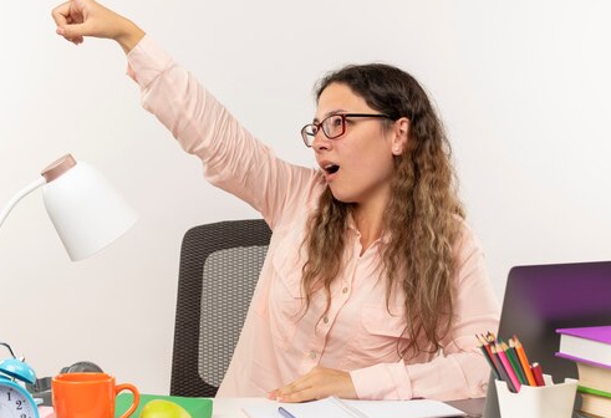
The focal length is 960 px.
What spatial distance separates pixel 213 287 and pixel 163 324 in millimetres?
704

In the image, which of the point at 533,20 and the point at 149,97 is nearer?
the point at 149,97

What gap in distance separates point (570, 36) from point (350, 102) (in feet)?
4.26

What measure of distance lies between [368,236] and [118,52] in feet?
3.69

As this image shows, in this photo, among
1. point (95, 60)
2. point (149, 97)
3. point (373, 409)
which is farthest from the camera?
point (95, 60)

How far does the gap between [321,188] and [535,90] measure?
46.3 inches

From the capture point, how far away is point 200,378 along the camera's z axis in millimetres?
2394

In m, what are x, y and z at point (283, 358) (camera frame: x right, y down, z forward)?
(-0.05, 0.36, 2.30)

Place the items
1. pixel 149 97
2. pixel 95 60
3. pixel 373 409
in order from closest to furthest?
pixel 373 409 < pixel 149 97 < pixel 95 60

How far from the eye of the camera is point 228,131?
226 centimetres

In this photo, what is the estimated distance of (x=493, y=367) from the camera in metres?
1.44

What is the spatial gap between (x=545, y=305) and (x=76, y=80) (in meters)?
1.90

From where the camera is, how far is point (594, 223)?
10.9 feet

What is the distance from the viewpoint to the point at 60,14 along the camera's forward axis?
73.7 inches

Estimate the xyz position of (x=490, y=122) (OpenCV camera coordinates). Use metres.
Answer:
(0.62, -0.29, 3.25)

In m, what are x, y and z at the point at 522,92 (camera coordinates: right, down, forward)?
(0.73, -0.39, 3.28)

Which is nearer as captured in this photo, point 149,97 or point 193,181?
point 149,97

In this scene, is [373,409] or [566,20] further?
[566,20]

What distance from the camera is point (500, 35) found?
3.27 m

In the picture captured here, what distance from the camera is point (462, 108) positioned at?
323 centimetres

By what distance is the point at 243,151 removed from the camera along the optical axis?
232cm

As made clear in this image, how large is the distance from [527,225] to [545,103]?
420 mm

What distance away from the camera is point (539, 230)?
3278 millimetres
